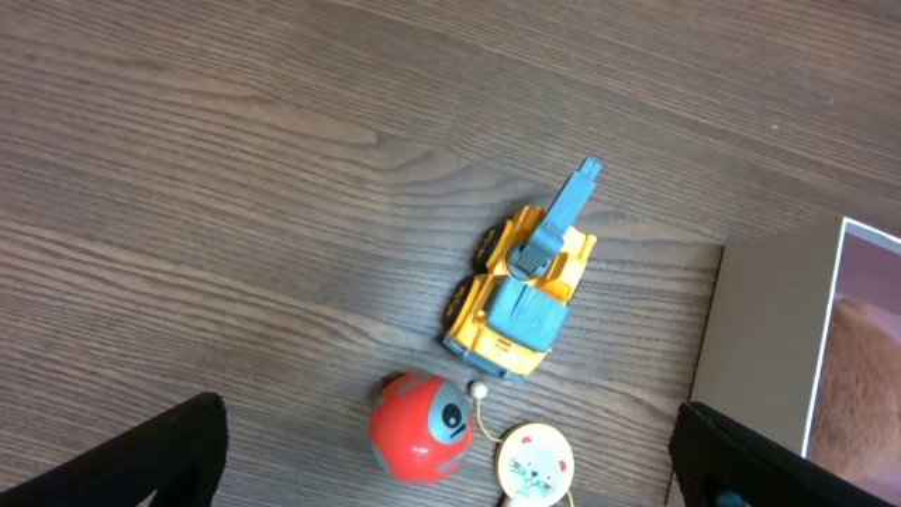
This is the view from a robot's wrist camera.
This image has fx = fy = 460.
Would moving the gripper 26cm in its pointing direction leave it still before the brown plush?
no
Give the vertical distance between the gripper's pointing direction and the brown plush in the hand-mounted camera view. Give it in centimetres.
13.1cm down
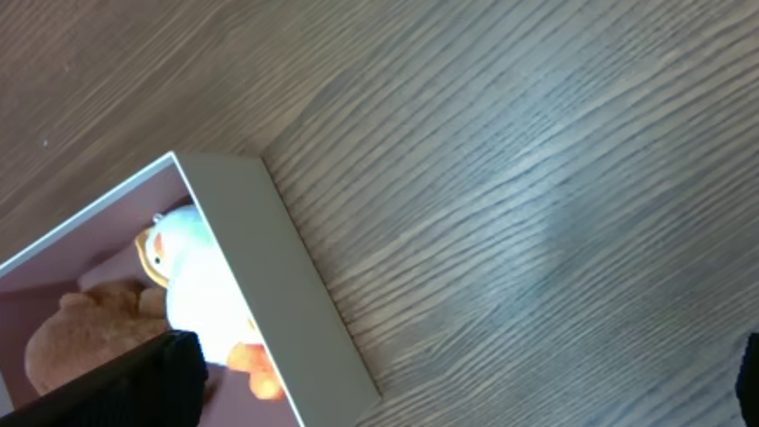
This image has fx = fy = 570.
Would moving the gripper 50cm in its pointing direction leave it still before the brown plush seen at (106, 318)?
no
